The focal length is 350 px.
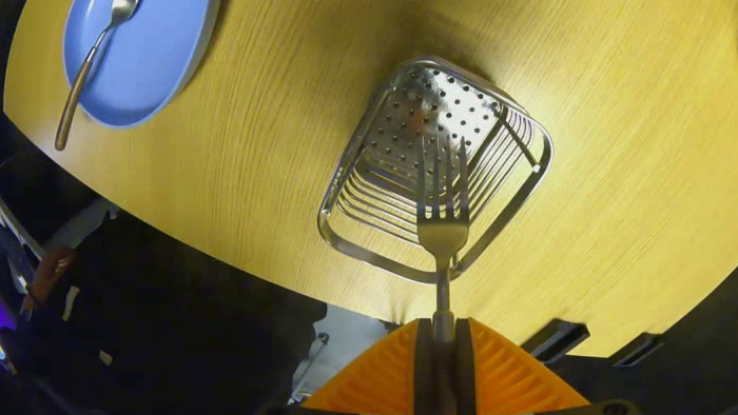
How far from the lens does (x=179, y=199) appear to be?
11.74 inches

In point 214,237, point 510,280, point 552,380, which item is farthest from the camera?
point 214,237

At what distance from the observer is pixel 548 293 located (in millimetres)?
268

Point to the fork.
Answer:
(443,205)

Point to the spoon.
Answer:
(125,0)

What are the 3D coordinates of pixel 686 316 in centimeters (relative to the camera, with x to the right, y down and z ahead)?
(39.6, 17.7, 28.4)

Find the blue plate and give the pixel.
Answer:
(176, 21)

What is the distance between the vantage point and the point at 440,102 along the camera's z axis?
187 mm

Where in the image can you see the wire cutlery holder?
(433, 162)

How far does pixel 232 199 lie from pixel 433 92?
0.192 m

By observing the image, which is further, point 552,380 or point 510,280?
point 510,280

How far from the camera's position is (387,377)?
0.319 ft

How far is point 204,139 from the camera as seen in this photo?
0.255 meters

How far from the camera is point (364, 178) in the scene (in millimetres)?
227

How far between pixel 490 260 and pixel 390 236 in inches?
3.25

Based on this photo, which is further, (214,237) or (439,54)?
(214,237)

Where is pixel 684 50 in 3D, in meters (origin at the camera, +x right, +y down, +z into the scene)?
(0.201, -0.122, 0.132)

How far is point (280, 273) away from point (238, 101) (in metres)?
0.173

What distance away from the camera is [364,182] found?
229 mm

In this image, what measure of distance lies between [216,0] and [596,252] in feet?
1.183

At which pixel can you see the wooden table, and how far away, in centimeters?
[629, 31], 14.1 centimeters

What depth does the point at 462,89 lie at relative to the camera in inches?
7.05
